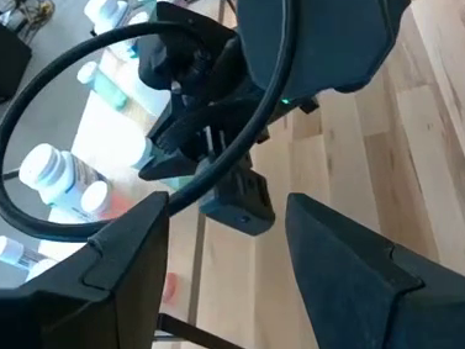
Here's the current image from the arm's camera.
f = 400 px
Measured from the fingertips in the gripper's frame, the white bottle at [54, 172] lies 5.3 inches to the left, 3.4 inches down and 8.5 inches forward.
